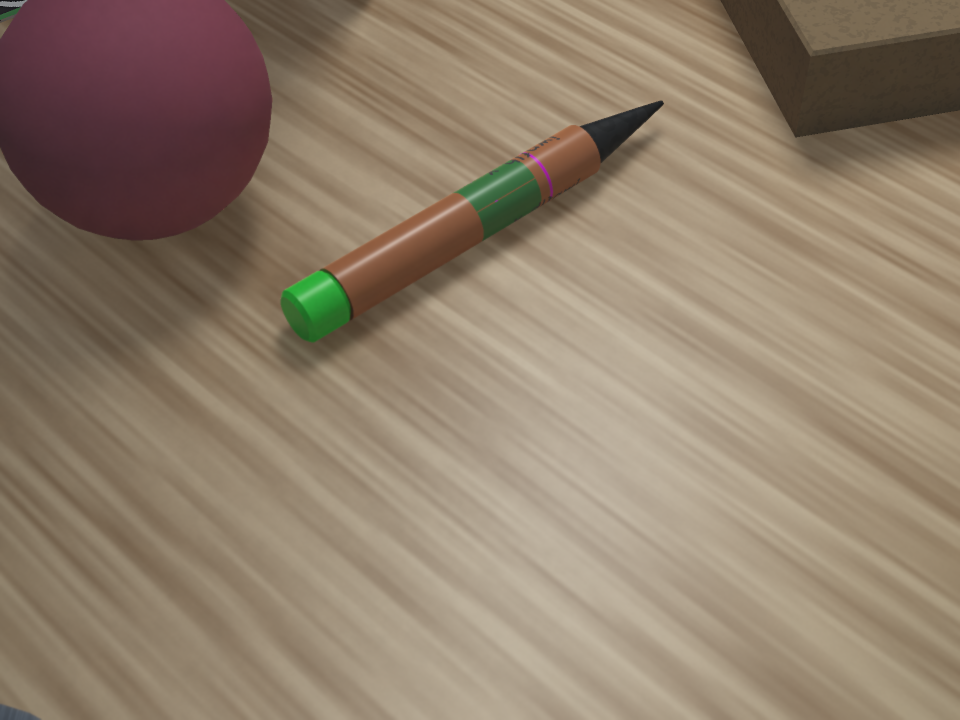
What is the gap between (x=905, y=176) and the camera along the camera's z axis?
30.9cm

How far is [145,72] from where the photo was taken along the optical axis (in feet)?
0.856

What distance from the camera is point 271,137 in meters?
0.323

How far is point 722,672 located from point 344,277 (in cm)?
10.7

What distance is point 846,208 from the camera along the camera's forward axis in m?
0.303

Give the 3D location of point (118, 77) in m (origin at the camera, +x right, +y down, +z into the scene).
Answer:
(-0.068, -0.053, 0.260)

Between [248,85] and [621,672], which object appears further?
[248,85]

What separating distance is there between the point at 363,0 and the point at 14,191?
0.102 metres

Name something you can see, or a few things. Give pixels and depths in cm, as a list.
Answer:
- ball (133, 111): 26.1 cm

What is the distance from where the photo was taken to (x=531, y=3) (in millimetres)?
354

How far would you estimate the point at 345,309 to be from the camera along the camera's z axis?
277 mm

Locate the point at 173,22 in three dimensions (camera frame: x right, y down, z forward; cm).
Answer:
(-5.9, -6.5, 26.5)

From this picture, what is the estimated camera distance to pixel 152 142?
0.866 ft

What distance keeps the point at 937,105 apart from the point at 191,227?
17.1 cm

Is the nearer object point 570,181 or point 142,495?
point 142,495

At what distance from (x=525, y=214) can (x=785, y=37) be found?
73 millimetres

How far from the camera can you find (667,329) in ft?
0.923
